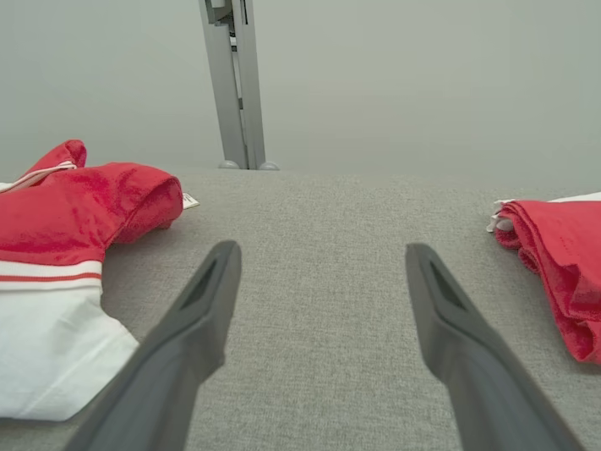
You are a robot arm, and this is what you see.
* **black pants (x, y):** black pants not visible
